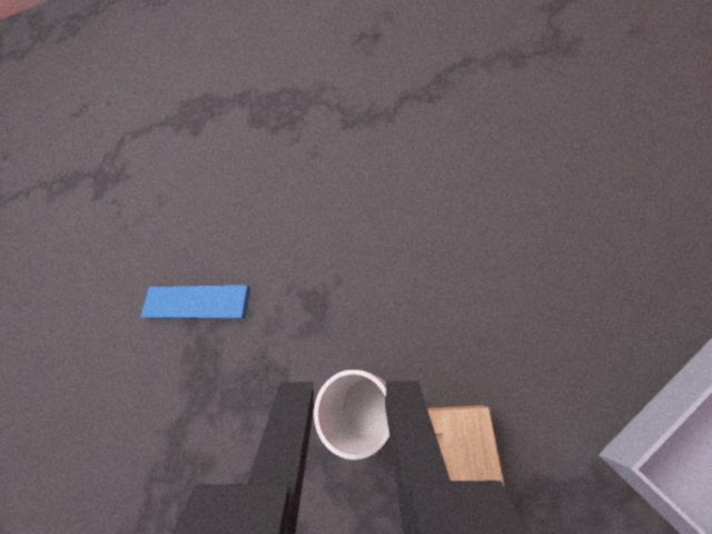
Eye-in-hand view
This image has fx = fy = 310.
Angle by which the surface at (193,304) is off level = 0°
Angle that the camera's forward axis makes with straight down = 24°
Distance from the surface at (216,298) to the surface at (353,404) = 13 centimetres
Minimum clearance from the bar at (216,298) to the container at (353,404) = 9 centimetres
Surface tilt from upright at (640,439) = 0°
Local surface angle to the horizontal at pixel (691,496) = 0°
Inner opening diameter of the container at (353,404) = 4 centimetres
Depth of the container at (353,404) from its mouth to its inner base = 4 centimetres
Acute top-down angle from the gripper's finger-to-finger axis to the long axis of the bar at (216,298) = 3°
